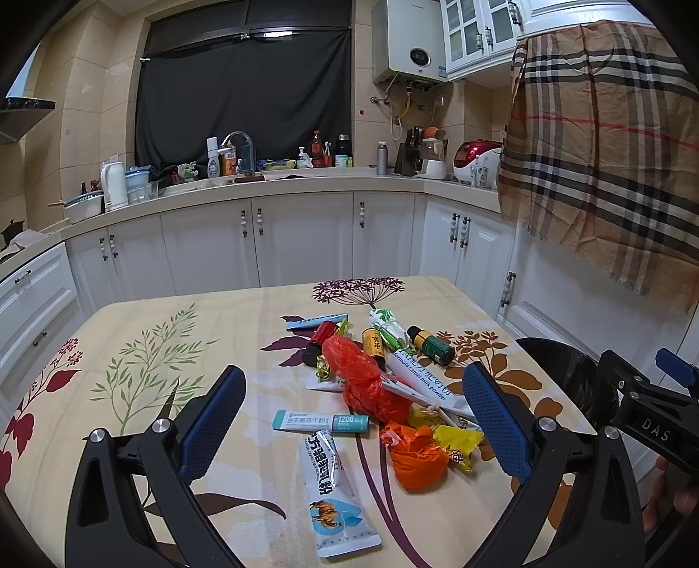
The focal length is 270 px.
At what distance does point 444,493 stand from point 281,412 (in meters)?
0.167

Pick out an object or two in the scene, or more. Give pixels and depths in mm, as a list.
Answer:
- dark curtain [245, 96]: 1244 mm

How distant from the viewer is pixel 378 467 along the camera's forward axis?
18.7 cm

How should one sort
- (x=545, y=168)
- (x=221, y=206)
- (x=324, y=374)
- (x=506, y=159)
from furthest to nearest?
(x=221, y=206) > (x=506, y=159) > (x=545, y=168) > (x=324, y=374)

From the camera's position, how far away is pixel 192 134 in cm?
124.9

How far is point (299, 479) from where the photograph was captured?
17.4cm

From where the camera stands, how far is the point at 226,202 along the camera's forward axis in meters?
0.982

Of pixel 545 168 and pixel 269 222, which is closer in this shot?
pixel 545 168

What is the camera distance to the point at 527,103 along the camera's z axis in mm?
457

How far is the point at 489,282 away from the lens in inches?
33.02

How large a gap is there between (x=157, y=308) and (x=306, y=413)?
0.383 metres

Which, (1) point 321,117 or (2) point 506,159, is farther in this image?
(1) point 321,117

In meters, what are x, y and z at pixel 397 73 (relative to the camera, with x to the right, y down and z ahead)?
(0.247, -1.230, 1.112)

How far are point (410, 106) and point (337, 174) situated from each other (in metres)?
0.680

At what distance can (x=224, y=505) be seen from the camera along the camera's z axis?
14.0 cm

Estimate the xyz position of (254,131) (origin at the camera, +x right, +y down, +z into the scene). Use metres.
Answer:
(-0.612, -1.003, 1.359)

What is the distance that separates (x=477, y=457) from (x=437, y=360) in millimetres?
129

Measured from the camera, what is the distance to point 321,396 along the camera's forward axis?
0.259 m
